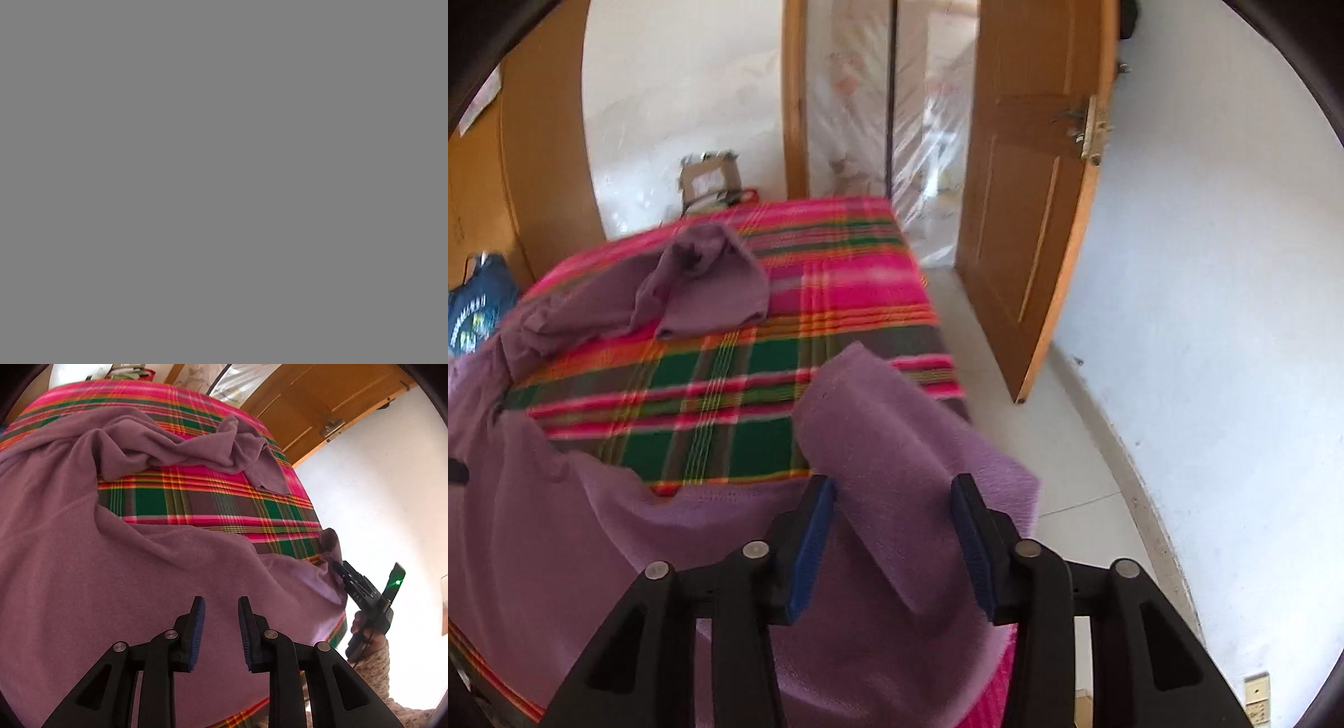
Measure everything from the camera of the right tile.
- d(the sleeve seen at column 891, row 449, the white floor seen at column 1065, row 504): 95 cm
- lens-to-wooden door seen at column 1030, row 224 distance: 92 cm
- closer to camera (pixel column 1065, row 454 vs pixel column 907, row 524): pixel column 907, row 524
- depth at the white floor seen at column 1065, row 504: 88 cm
- Euclidean the wooden door seen at column 1030, row 224–pixel column 744, row 129: 114 cm
- the sleeve seen at column 891, row 449 depth from viewpoint: 13 cm
